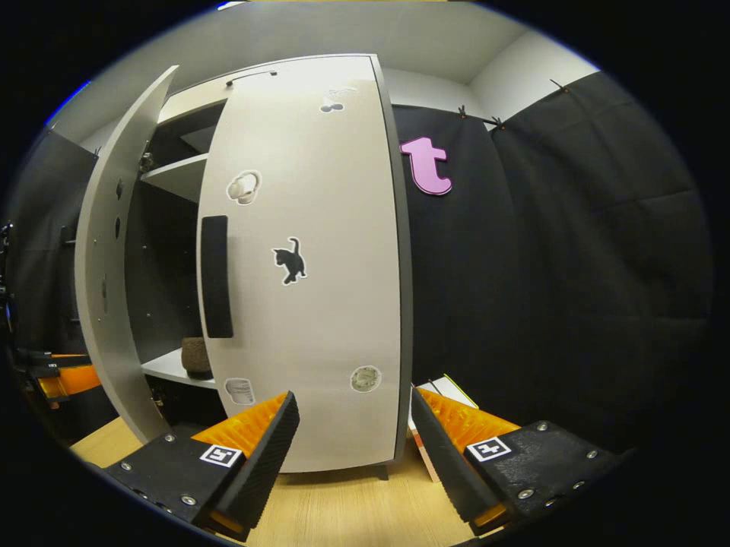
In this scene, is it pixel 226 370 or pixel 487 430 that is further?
pixel 226 370

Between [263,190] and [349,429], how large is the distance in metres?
0.413

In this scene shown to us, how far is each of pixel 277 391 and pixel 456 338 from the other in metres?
0.699

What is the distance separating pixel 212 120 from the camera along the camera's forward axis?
1.281ft

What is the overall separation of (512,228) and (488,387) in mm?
745

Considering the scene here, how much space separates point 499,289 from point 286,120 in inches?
35.09

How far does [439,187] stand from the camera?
2.719 ft

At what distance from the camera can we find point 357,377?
30.5 centimetres

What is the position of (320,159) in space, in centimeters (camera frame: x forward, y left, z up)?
(29.4, 5.8, 17.8)

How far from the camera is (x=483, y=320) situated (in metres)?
0.815

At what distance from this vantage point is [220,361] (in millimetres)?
260

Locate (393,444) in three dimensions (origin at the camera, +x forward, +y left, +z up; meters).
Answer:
(0.324, -0.057, -0.340)

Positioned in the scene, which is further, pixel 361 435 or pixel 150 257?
pixel 150 257

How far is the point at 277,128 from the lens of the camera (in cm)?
27.8

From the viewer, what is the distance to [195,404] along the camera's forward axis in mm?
447

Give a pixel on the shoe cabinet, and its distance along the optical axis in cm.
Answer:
(181, 174), 37.4 cm

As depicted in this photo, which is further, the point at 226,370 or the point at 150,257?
the point at 150,257

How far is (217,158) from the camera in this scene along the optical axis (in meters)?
0.257
